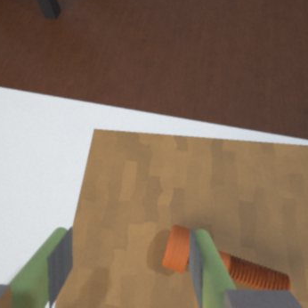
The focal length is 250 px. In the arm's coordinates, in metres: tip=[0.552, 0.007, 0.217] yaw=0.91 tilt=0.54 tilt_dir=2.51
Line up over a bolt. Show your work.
Bolt: at (232, 263)
Spot straight below the gripper: (141, 255)
Offset right in the image ≈ 0.080 m
Offset up in the image ≈ -0.006 m
Image right, in the arm's axes = (cos(yaw), sin(yaw)) = (cos(0.91), sin(0.91)) = (0.614, 0.790)
Image up, in the arm's axes = (-sin(yaw), cos(yaw)) = (-0.790, 0.614)
Move = offset right × image right + offset up × image up = 0.080 × (0.614, 0.790) + (-0.006) × (-0.790, 0.614) = (0.054, 0.060) m
Target = tip + move = (0.552, 0.007) + (0.054, 0.060) = (0.606, 0.067) m
Distance to move = √(0.054² + 0.060²) = 0.081 m
Lined up to begin with (within 0.02 m)? 0.081 ≥ 0.02, so no
